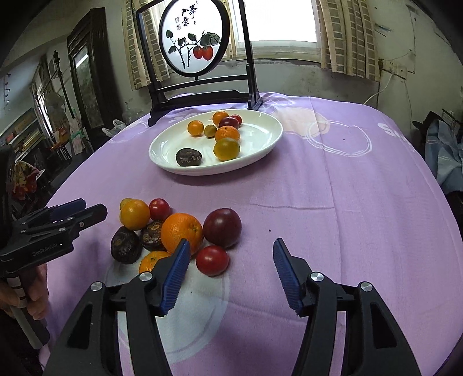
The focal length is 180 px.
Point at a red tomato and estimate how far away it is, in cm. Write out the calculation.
Pixel: (213, 260)
Endpoints: (203, 248), (221, 273)
Size in the image = √((221 − 203)² + (273 − 248)²) = 31 px
Real size ≈ 2.8 cm
Distance = focal length × real size ÷ size in the image = 180 × 2.8 ÷ 31 = 16.3 cm
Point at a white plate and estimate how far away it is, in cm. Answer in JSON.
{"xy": [261, 131], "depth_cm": 34.7}
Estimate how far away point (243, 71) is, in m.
0.905
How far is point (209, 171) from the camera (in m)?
0.241
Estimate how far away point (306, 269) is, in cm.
8.4
